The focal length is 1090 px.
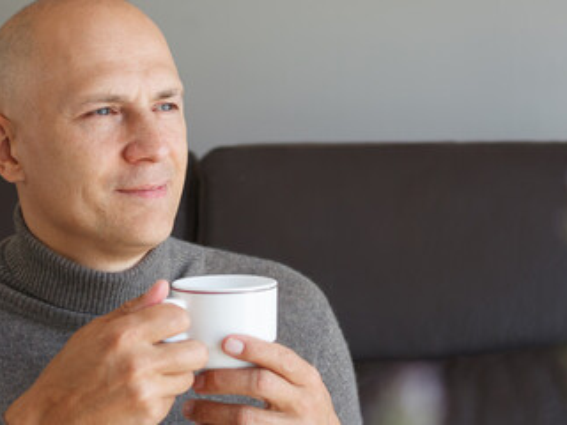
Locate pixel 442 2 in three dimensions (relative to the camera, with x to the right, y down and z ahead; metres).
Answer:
(0.32, -0.43, 2.22)

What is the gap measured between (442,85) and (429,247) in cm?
55

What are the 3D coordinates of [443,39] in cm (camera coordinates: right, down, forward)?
(33, -35, 223)

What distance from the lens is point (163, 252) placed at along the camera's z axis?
1092 millimetres

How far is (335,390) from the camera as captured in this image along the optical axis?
1140mm

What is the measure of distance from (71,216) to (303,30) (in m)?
1.37

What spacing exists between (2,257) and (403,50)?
130 cm

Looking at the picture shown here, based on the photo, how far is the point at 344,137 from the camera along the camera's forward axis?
2.30 metres

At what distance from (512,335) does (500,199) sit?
0.74ft

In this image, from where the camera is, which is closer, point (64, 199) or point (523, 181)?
point (64, 199)

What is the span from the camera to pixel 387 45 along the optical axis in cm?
226

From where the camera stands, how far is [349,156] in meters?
1.87

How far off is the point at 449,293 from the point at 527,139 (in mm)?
557

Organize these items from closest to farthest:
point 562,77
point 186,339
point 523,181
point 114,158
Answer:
point 186,339 < point 114,158 < point 523,181 < point 562,77

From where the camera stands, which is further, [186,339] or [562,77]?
[562,77]

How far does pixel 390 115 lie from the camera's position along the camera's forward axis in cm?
227

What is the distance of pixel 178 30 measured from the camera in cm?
235

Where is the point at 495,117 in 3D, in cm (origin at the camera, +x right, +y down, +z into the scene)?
(43, -19, 222)

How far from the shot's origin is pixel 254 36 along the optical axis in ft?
7.57

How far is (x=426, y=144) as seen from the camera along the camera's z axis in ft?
6.21

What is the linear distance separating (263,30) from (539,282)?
34.1 inches

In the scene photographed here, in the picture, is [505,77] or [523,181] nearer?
[523,181]

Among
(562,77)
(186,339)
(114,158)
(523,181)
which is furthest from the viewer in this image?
(562,77)
